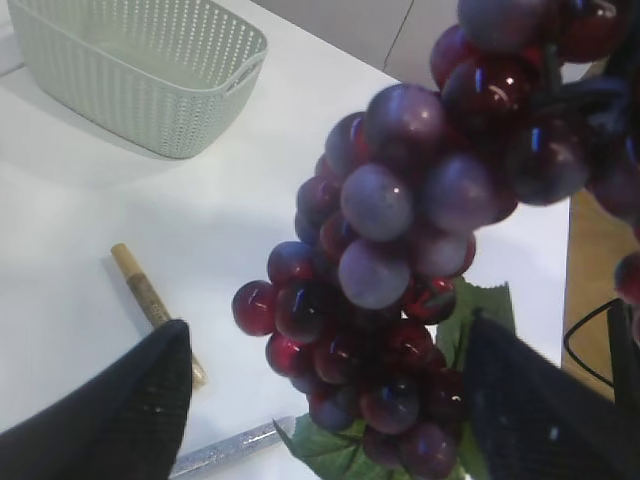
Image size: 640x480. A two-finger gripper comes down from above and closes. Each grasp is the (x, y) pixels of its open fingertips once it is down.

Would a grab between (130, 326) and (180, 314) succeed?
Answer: Yes

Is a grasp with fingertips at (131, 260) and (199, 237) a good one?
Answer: No

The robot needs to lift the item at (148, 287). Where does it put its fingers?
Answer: [[114, 294], [159, 277]]

